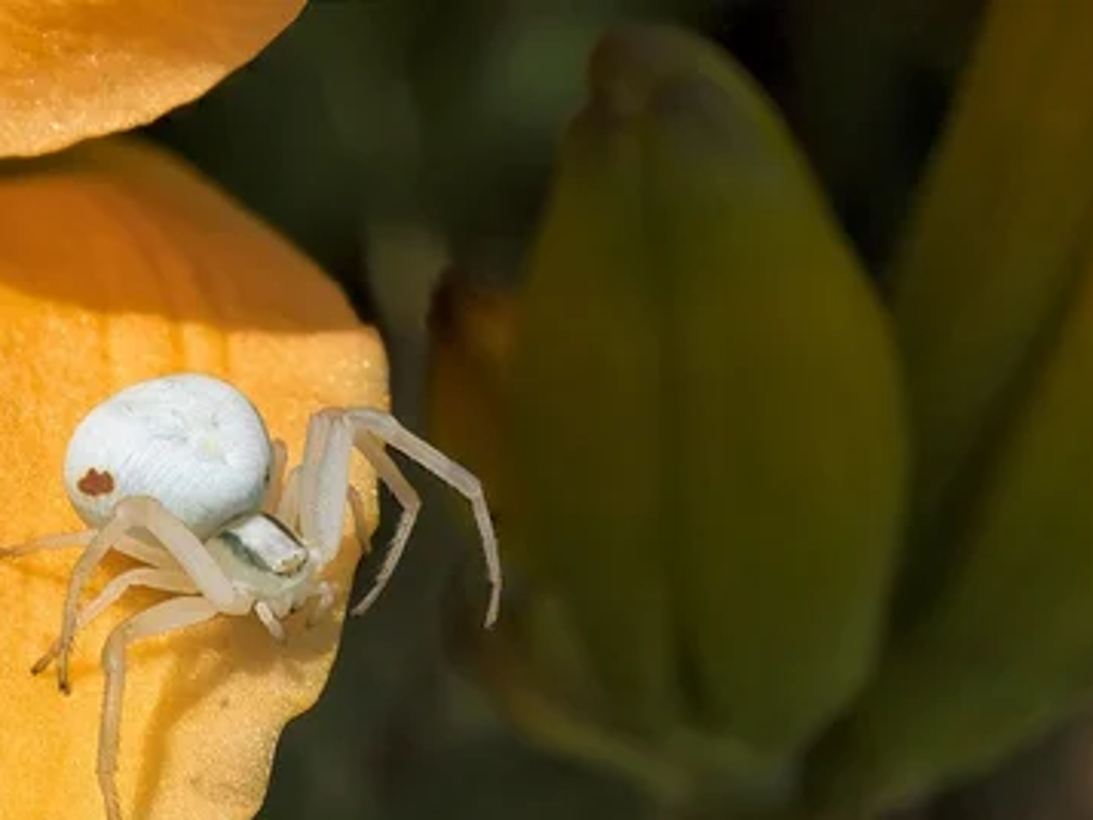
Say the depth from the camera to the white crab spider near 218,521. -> Approx. 12.5 cm
